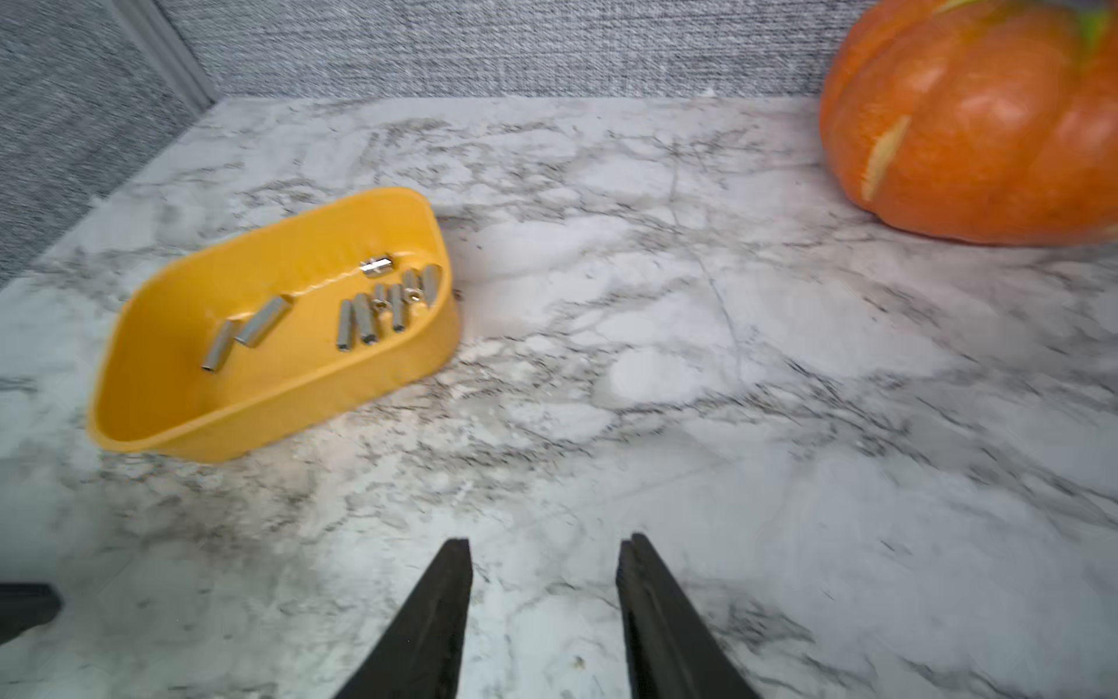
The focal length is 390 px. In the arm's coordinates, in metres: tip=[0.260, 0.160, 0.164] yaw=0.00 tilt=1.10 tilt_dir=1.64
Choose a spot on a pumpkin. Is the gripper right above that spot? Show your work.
Pumpkin: pixel (968, 108)
Spot straight below the gripper: (582, 610)
Error right in the picture ≈ 0.249 m
Error up in the picture ≈ 0.228 m
Picture right, in the arm's axes = (cos(yaw), sin(yaw)) = (cos(0.00), sin(0.00)) = (1.000, 0.000)
Picture up, in the arm's axes = (-sin(yaw), cos(yaw)) = (0.000, 1.000)
Move = error right × picture right + error up × picture up = 0.249 × (1.000, 0.000) + 0.228 × (0.000, 1.000) = (0.249, 0.228) m
Target = tip + move = (0.260, 0.160) + (0.249, 0.228) = (0.509, 0.388) m
Distance to move = √(0.249² + 0.228²) = 0.338 m
Lined up (within 0.02 m)? 0.338 ≥ 0.02, so no
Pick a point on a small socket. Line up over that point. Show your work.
Small socket: pixel (363, 309)
Spot straight below the gripper: (582, 610)
Error right in the picture ≈ -0.178 m
Error up in the picture ≈ 0.203 m
Picture right, in the arm's axes = (cos(yaw), sin(yaw)) = (cos(0.00), sin(0.00)) = (1.000, 0.000)
Picture up, in the arm's axes = (-sin(yaw), cos(yaw)) = (0.000, 1.000)
Move = error right × picture right + error up × picture up = -0.178 × (1.000, 0.000) + 0.203 × (0.000, 1.000) = (-0.178, 0.203) m
Target = tip + move = (0.260, 0.160) + (-0.178, 0.203) = (0.082, 0.363) m
Distance to move = √((-0.178)² + 0.203²) = 0.270 m
Already lined up (within 0.02 m)? 0.270 ≥ 0.02, so no
